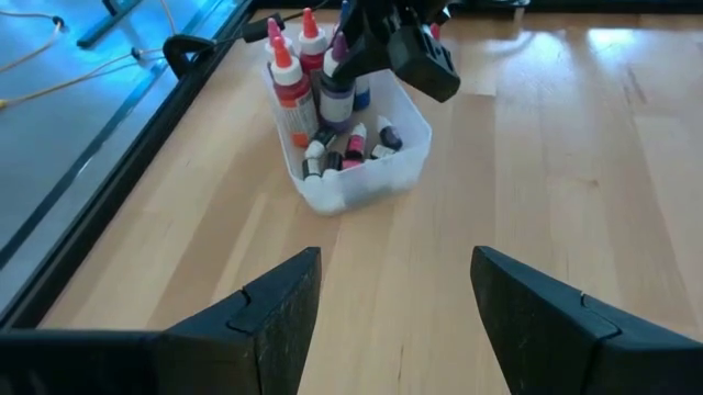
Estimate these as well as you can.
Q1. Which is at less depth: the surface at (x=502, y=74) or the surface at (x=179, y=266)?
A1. The nearer one is the surface at (x=179, y=266).

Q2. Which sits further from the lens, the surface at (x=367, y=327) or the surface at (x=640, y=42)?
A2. The surface at (x=640, y=42) is more distant.

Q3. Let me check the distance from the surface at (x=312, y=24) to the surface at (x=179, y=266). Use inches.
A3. 10.1 inches or so.

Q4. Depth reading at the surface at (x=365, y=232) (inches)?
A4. Roughly 13.0 inches.

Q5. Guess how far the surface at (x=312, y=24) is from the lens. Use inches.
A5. It's roughly 12.9 inches from the lens.

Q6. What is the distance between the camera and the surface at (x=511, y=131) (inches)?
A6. It's roughly 15.2 inches from the lens.

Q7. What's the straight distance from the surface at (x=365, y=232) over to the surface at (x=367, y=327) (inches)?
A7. Roughly 3.4 inches.

